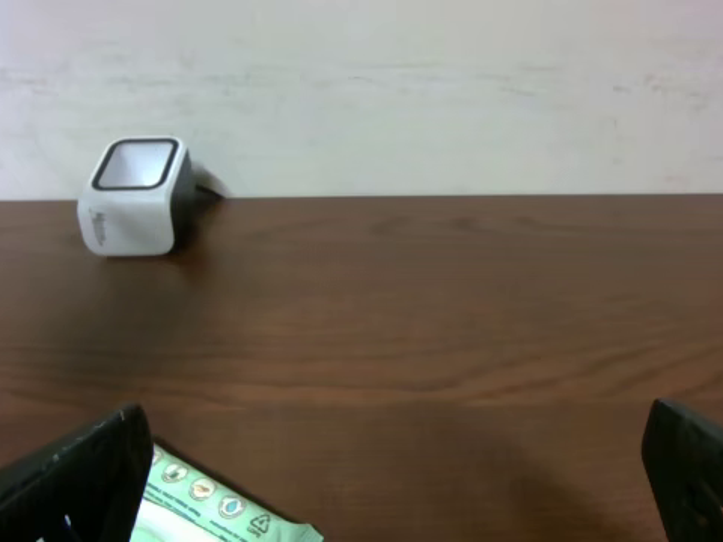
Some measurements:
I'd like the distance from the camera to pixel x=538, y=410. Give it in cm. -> Looks like 30.6 cm.
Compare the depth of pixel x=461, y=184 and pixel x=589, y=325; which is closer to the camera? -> Pixel x=589, y=325.
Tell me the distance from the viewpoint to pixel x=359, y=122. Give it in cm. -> It's 56.5 cm away.
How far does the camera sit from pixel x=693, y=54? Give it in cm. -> Its depth is about 51.5 cm.
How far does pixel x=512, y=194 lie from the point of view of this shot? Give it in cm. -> It's 60.2 cm away.
